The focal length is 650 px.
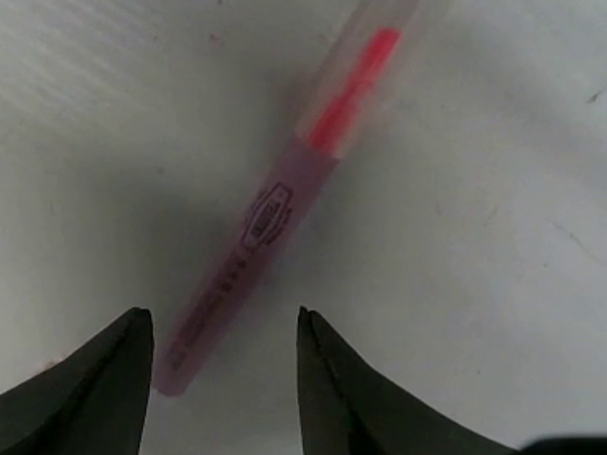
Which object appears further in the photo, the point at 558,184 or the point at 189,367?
the point at 189,367

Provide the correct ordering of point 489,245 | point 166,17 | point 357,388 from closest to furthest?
1. point 357,388
2. point 166,17
3. point 489,245

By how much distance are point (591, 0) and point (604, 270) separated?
0.062 metres

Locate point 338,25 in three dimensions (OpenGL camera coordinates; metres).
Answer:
(0.007, 0.040, -0.129)

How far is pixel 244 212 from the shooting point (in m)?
0.148

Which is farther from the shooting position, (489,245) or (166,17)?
(489,245)

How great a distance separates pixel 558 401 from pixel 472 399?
0.074ft

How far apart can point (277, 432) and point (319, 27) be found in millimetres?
111

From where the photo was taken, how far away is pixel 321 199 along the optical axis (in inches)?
5.73

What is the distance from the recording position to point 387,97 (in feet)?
0.444

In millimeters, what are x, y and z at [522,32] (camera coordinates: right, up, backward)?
(42, 38, -130)

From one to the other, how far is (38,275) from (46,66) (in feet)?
0.173

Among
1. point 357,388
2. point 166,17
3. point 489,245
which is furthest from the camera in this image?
point 489,245

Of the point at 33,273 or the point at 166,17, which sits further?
the point at 33,273

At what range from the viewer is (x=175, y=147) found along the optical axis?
140 mm

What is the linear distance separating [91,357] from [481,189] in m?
0.090

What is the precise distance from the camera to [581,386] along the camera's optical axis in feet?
0.569

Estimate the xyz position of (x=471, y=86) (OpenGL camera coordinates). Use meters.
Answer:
(0.034, 0.029, -0.135)

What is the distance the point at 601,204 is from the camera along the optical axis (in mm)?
148

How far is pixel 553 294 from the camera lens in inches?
6.28

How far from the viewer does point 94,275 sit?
155 mm

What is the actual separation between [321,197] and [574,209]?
0.056m

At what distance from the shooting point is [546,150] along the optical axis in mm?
142
